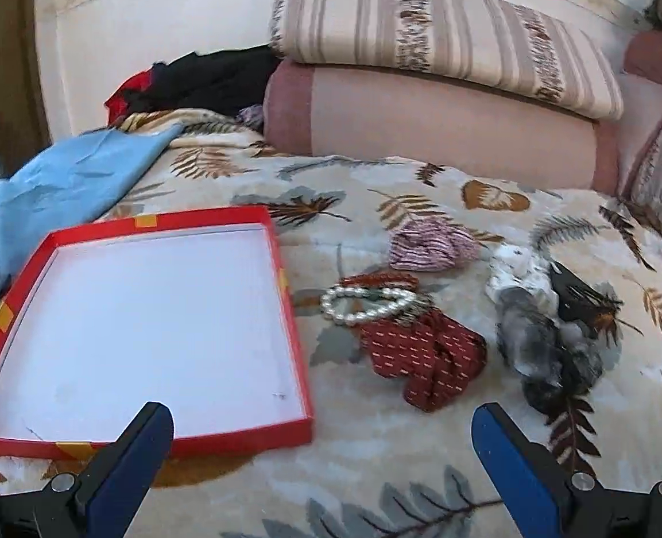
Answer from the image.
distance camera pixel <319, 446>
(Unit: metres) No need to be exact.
Estimated at 0.19 m.
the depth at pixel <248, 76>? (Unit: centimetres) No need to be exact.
Around 71 cm.
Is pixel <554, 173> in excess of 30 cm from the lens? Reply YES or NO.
YES
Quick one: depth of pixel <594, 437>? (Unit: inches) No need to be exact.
7 in or so.
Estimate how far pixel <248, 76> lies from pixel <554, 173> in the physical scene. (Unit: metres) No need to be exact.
It comes to 0.71 m.
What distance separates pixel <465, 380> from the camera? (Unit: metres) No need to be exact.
About 0.22 m from the camera.
